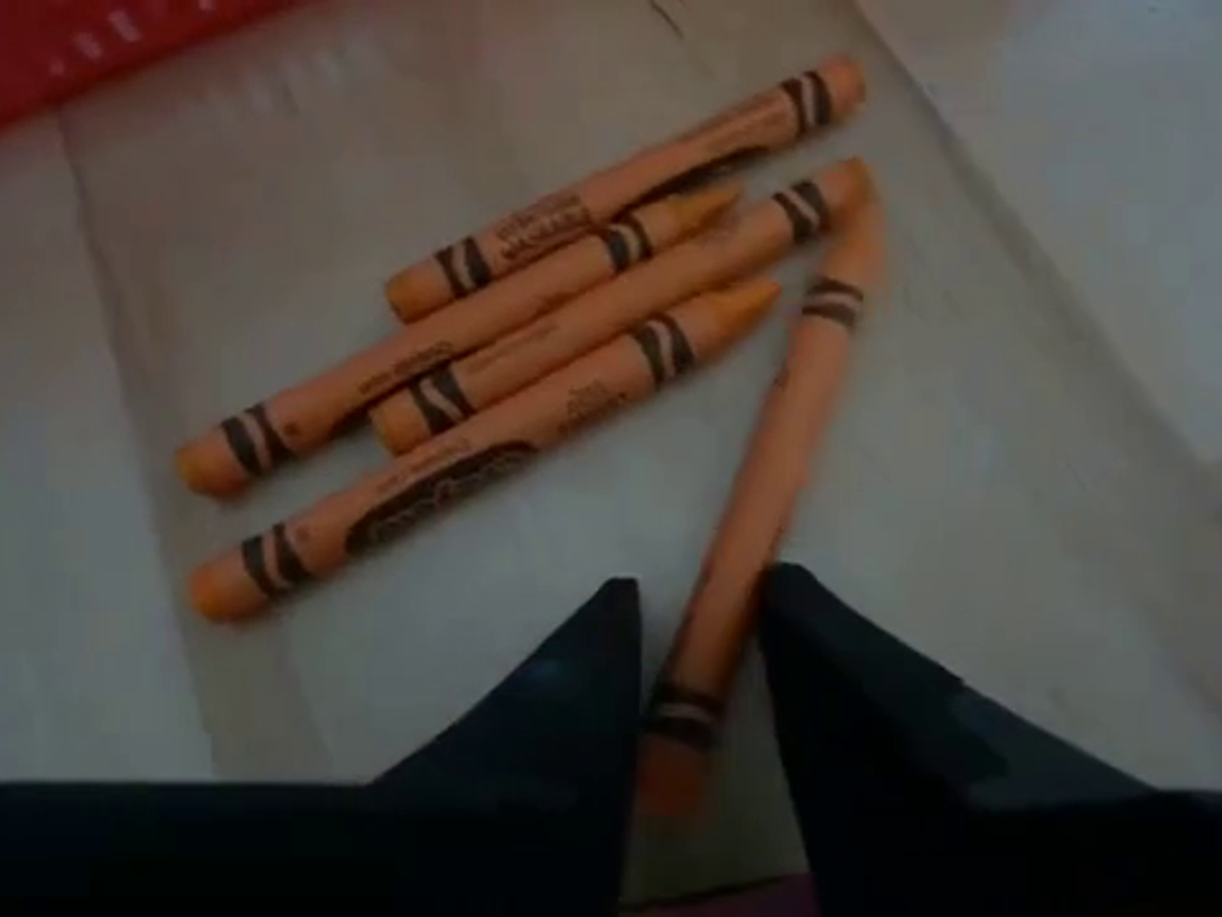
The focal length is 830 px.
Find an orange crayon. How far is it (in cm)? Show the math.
Position in the image: (813, 98)
Edge pixels: (389, 302), (862, 75)
Size in the image = √((862 - 389)² + (302 - 75)²) = 525 px
Real size ≈ 8.3 cm
Distance = focal length · real size / size in the image = 830 · 8.3 / 525 = 13.1 cm
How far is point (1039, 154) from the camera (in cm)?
12.9
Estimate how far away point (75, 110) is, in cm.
14.5
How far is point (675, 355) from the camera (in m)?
0.117
